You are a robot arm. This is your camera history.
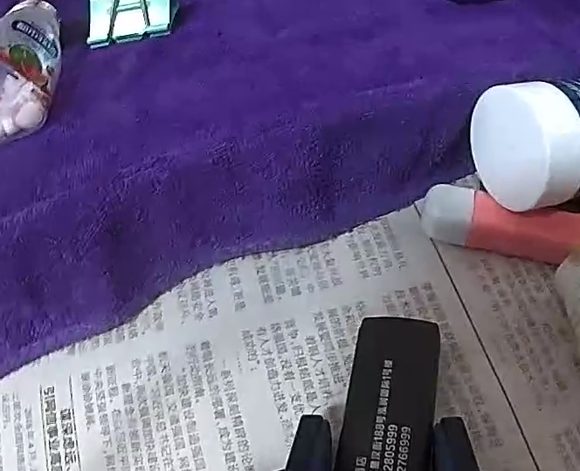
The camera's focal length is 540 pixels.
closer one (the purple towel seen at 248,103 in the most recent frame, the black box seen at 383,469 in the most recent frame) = The black box.
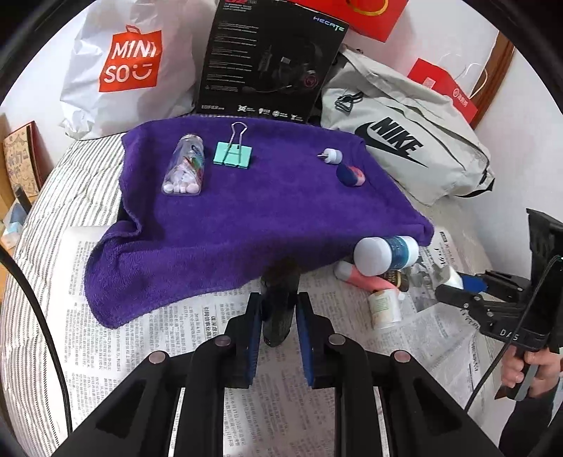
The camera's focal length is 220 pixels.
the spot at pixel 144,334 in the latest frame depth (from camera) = 0.12 metres.
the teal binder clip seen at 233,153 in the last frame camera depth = 0.24 metres.
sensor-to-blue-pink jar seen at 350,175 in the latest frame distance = 0.27 metres.
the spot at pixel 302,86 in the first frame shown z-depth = 0.20 metres.
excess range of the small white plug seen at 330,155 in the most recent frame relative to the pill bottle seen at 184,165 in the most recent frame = 0.12 metres.
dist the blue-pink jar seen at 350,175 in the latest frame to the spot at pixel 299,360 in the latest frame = 0.24 metres.
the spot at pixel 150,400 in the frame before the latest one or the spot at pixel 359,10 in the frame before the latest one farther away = The spot at pixel 359,10 in the frame before the latest one.
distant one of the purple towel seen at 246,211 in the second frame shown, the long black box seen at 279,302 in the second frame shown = The purple towel.
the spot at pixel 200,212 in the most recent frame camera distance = 0.19 metres.
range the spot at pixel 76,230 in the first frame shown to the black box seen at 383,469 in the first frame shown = 0.09 metres.
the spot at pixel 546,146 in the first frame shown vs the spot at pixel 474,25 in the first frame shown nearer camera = The spot at pixel 546,146 in the first frame shown.
